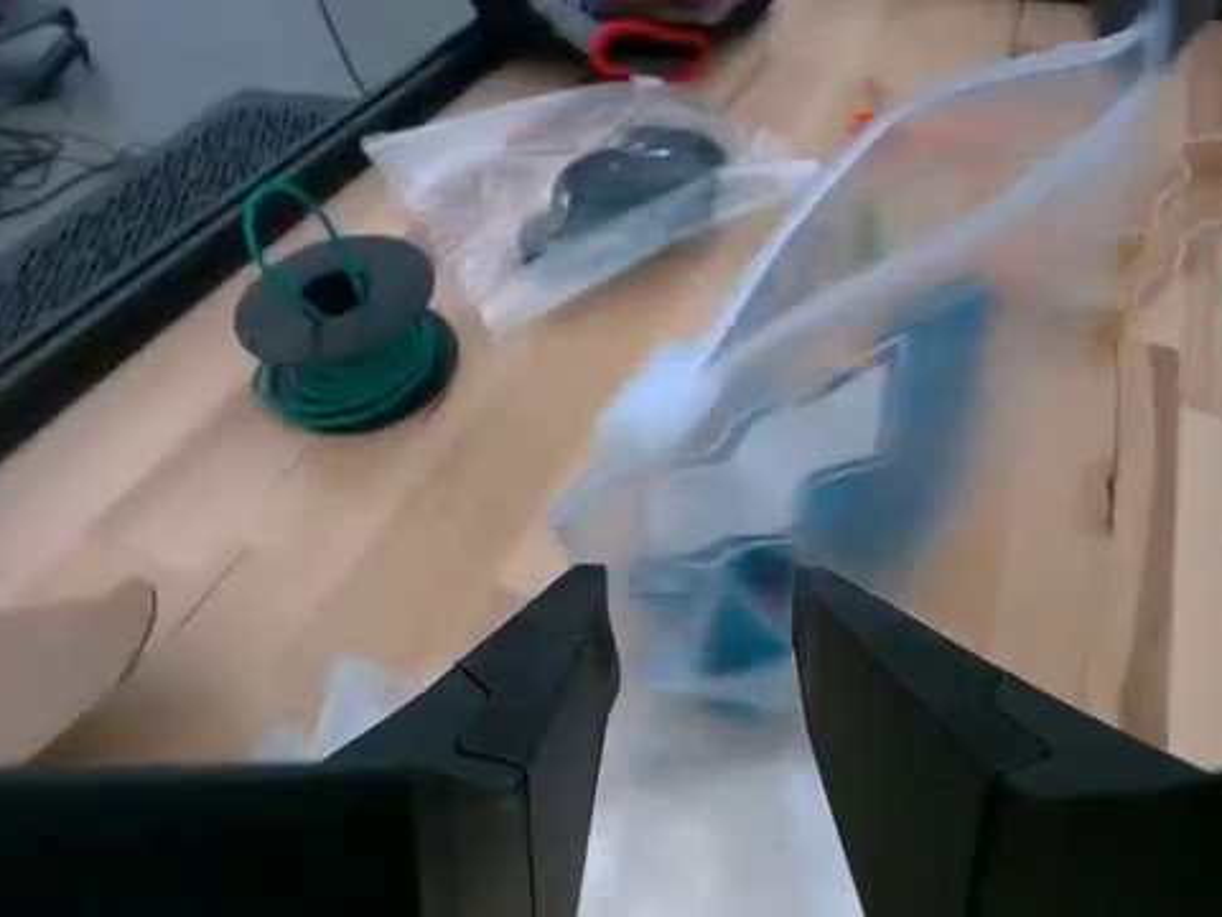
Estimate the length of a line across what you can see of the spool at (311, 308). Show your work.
Physical size ≈ 6.7 cm
Opposite edges: (238, 333), (431, 269)
Apparent size = √((431 - 238)² + (333 - 269)²) = 203 px
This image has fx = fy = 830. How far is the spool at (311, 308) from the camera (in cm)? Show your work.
Distance = focal length × physical size / apparent size = 830 × 6.7 / 203 = 27.4 cm
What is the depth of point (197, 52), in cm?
233.3
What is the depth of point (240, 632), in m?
0.234
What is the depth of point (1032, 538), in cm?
24.2
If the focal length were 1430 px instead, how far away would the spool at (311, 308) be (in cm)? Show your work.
Distance = focal length × physical size / apparent size = 1430 × 6.7 / 203 = 47.2 cm
